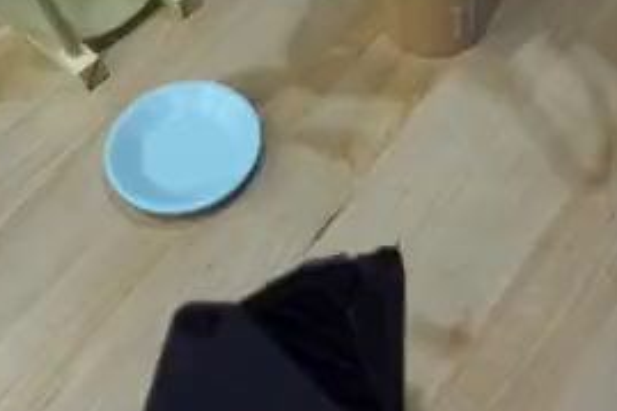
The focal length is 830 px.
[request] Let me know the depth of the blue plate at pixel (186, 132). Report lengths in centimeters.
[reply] 43.5 centimeters
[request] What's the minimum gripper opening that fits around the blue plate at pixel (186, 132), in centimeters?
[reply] 7.8 centimeters
